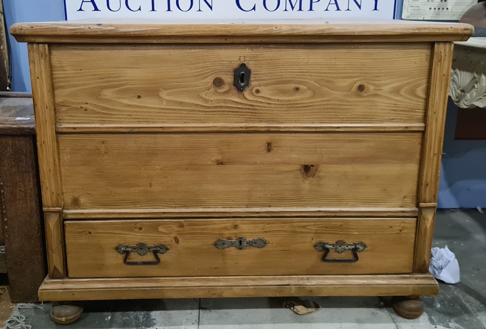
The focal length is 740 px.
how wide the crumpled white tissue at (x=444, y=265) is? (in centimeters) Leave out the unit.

8.3

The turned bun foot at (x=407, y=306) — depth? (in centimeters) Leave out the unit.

192.5

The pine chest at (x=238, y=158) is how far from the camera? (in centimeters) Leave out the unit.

179.4

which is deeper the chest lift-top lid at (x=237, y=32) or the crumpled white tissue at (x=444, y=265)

crumpled white tissue

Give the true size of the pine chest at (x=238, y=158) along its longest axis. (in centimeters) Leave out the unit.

96.8

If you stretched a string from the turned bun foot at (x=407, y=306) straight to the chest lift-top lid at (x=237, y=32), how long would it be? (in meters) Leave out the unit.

0.839

